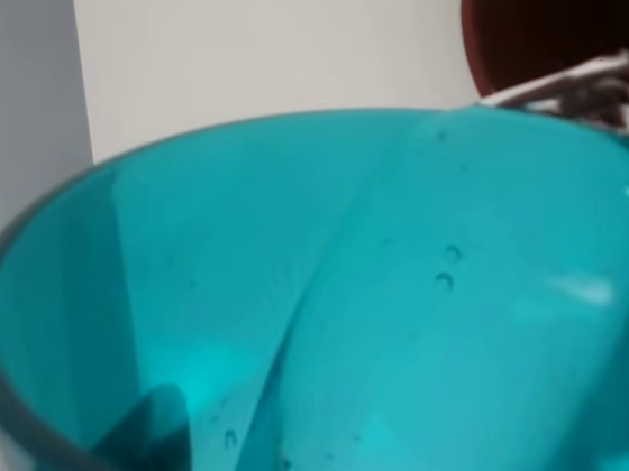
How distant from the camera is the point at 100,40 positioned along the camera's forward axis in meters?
0.471

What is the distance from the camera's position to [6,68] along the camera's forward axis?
1.964 ft

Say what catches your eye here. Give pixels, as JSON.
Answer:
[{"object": "red cup", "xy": [554, 36]}, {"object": "teal cup", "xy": [308, 330]}]

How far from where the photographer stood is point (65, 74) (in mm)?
639

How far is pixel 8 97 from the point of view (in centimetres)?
59.6

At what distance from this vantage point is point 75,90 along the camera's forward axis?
0.642 metres

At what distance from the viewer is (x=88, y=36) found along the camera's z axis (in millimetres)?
484

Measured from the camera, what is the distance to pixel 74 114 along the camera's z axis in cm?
63.7
